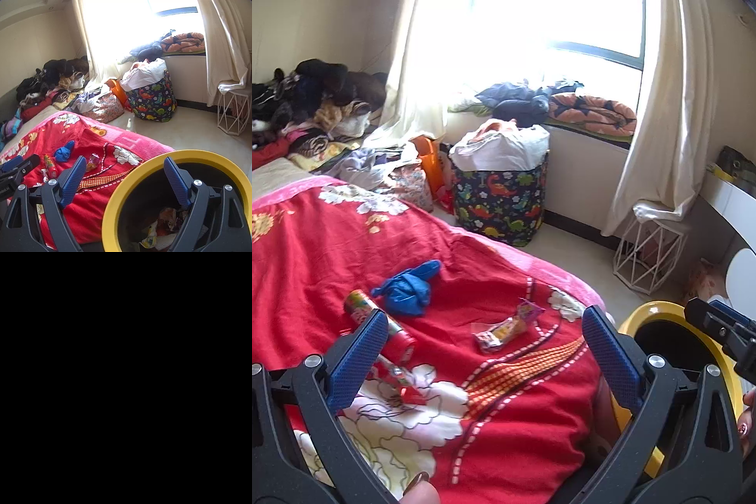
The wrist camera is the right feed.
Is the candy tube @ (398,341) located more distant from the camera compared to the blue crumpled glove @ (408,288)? No.
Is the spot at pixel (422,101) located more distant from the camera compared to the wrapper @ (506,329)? Yes.
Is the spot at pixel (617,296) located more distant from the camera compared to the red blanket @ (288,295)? Yes.
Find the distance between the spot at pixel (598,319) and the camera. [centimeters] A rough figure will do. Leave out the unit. 10
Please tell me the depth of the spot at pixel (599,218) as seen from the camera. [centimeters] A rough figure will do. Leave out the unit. 142
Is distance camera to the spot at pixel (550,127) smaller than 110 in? Yes.
